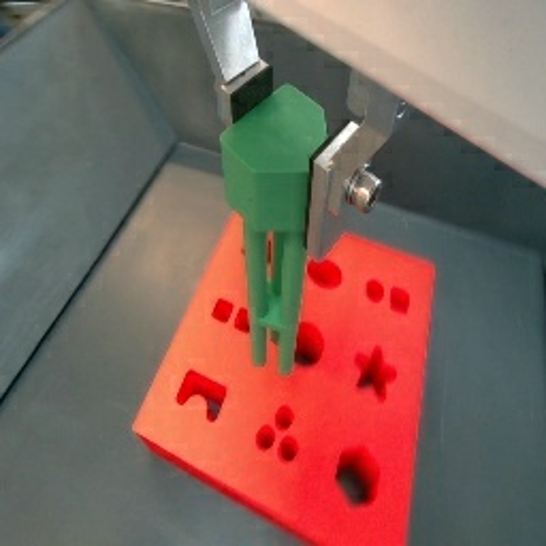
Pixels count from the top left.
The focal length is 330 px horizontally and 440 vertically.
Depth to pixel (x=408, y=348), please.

~309 mm.

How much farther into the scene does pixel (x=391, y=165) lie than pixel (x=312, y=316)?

~94 mm.

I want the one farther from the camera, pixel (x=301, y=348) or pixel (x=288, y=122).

Pixel (x=301, y=348).

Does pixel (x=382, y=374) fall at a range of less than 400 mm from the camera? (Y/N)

Y.

